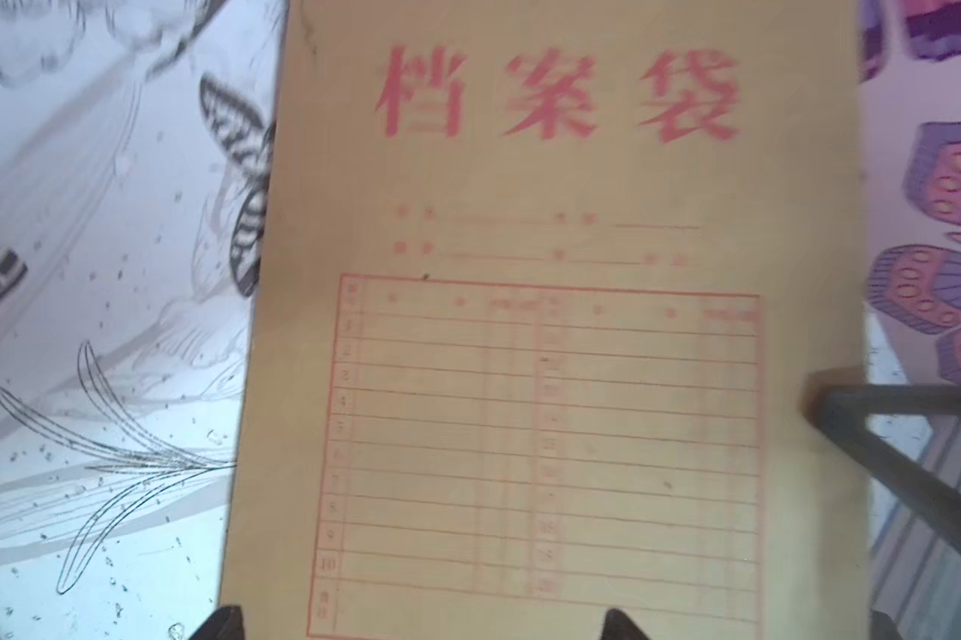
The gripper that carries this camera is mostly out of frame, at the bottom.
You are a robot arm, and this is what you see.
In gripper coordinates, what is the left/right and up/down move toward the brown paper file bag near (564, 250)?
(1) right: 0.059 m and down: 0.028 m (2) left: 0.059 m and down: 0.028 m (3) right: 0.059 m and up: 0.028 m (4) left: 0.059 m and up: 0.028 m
(3) right: 0.059 m and up: 0.028 m
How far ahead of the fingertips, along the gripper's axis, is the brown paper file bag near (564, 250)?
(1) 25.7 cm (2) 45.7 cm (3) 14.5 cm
(3) 14.5 cm
